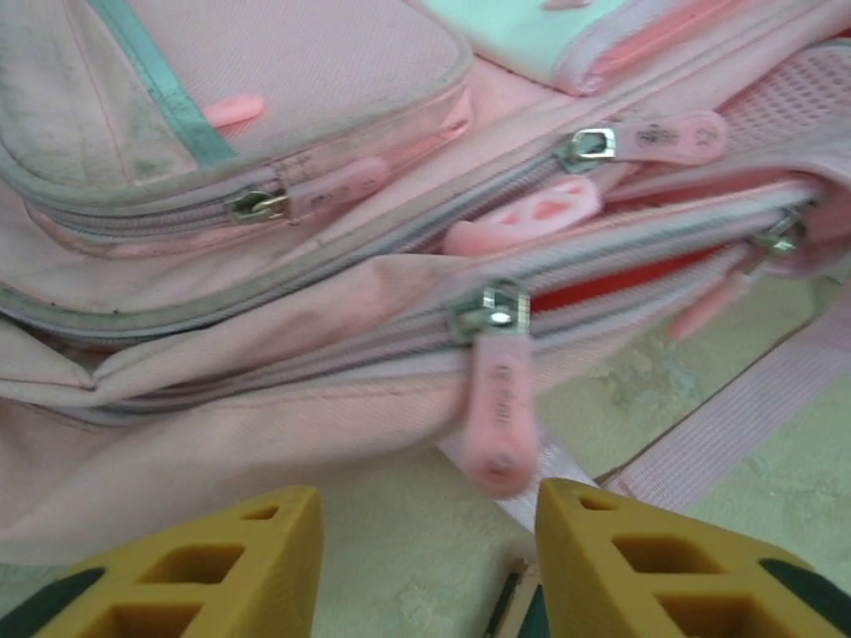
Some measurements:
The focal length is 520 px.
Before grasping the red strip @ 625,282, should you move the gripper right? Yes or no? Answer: Yes.
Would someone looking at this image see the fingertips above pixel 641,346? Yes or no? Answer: No.
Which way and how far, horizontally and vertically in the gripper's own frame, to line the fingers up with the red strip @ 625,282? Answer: Right 4.2 cm, then up 2.9 cm.
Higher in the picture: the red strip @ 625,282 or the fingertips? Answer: The red strip @ 625,282.
